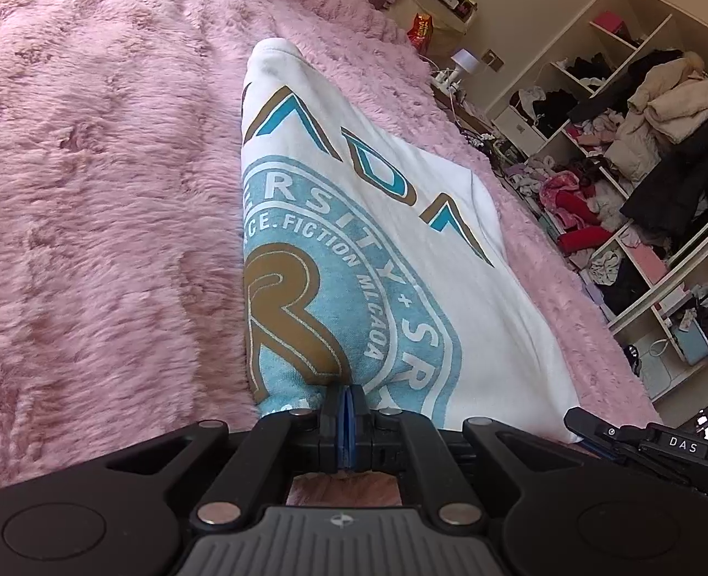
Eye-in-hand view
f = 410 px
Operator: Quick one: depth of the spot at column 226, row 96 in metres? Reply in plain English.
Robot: From where the picture was taken, the spot at column 226, row 96 is about 0.302 m away.
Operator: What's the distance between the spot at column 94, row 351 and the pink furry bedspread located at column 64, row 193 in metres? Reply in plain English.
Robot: From the spot at column 94, row 351 to the pink furry bedspread located at column 64, row 193 it is 0.082 m.
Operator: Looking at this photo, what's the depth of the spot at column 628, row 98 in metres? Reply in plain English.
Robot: The distance from the camera to the spot at column 628, row 98 comes out to 1.924 m.
